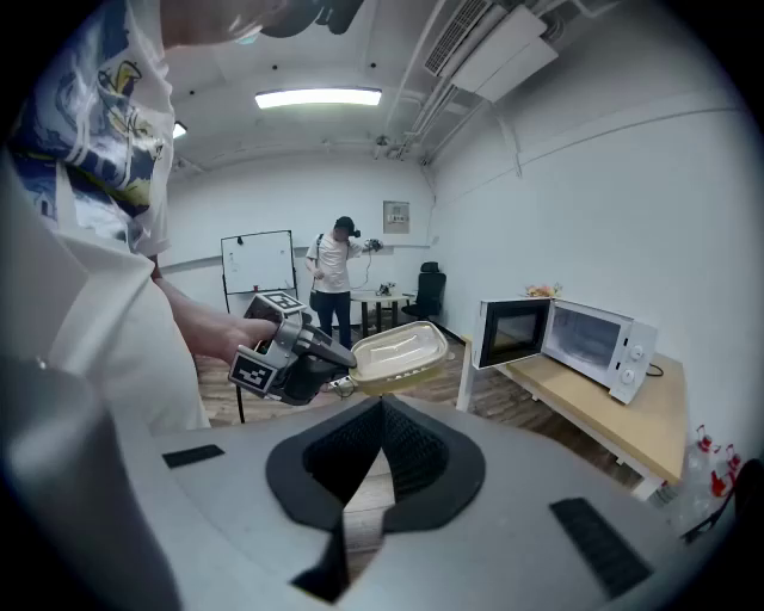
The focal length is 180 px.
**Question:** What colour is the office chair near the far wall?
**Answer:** The office chair is black.

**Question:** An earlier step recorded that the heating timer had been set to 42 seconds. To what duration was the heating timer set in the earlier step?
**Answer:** 42 seconds

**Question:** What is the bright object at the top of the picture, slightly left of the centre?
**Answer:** It is a ceiling light.

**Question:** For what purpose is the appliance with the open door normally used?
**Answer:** It is normally used for heating or cooking food.

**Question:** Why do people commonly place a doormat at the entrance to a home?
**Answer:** People place a doormat there so that dirt and moisture can be wiped from shoes before entering.

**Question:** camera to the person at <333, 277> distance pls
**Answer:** About 180 centimetres.

